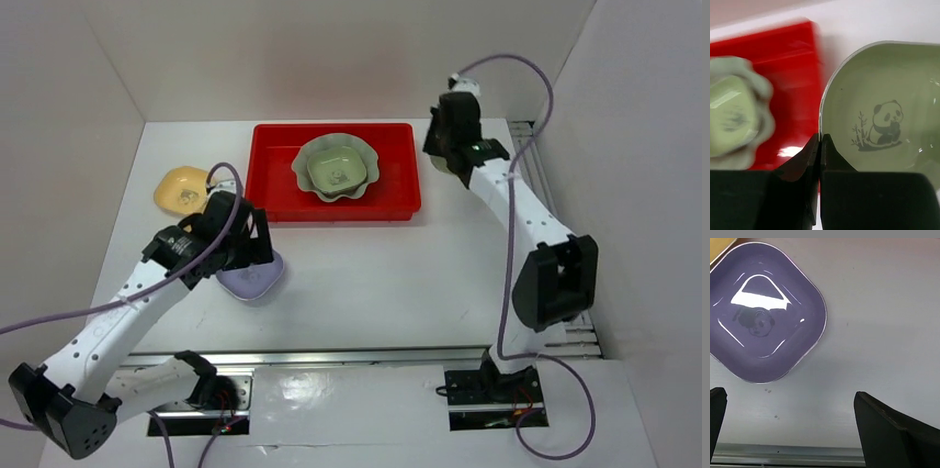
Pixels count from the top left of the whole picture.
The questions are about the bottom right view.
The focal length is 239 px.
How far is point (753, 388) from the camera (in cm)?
32.8
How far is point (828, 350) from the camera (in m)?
0.328
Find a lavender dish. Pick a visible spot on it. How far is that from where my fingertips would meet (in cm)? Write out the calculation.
Where the fingertips would meet: pixel (788, 394), depth ≈ 14.9 cm
Lavender dish: pixel (757, 311), depth ≈ 30.6 cm
Forward = object depth − fingertip depth = 30.6 − 14.9 = 15.7 cm
Right of the fingertips ≈ -4.7 cm
Down from the fingertips ≈ -8.9 cm
Straight-line distance = √(forward² + right² + down²) = √(15.7² + (-4.7)² + (-8.9)²) = 18.6 cm
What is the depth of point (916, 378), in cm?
35.1
